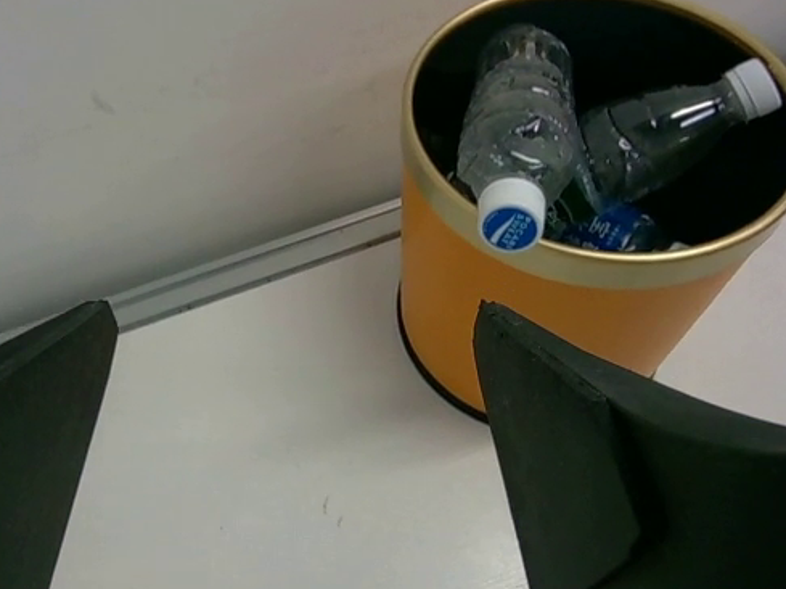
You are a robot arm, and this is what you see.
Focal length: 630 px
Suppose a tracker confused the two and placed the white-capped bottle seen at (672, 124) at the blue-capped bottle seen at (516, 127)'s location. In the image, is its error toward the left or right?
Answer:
left
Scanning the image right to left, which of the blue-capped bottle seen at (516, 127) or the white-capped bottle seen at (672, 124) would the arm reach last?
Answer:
the blue-capped bottle
